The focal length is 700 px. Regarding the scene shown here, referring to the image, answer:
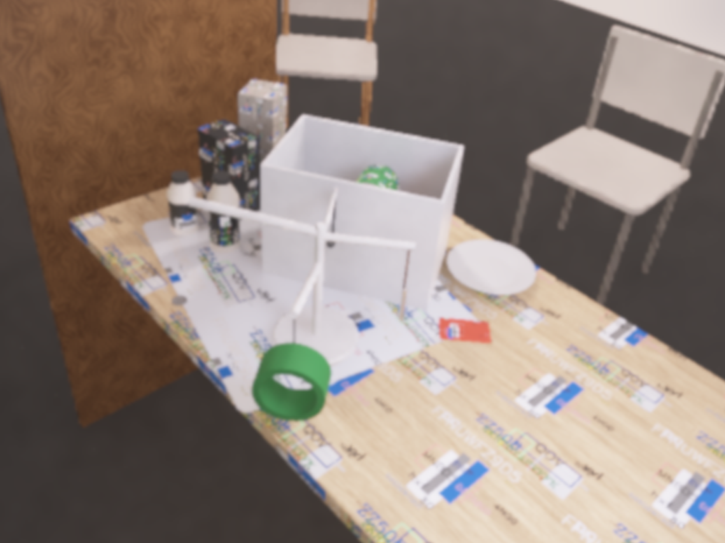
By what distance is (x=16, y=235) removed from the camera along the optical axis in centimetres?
258.9

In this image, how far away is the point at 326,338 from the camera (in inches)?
43.70

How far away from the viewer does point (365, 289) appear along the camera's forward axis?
1210mm

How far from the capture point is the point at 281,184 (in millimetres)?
1128

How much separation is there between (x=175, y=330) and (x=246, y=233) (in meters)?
0.281

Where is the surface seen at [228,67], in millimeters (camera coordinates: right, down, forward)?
(-319, -486, 1652)

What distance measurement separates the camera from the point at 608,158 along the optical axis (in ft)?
7.930

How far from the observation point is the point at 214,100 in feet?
5.495

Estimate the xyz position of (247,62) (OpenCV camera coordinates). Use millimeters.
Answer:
(-278, -508, 1681)

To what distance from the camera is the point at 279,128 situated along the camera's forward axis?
139.2 centimetres

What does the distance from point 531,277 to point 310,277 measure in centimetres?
48.3

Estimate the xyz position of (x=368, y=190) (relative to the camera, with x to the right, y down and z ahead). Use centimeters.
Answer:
(1.0, -12.8, 108.8)

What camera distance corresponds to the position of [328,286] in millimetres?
1228

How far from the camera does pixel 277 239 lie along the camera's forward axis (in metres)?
1.196

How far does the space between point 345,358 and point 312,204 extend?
254mm

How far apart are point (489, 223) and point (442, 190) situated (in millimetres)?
1642

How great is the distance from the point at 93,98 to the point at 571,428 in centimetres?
114.4
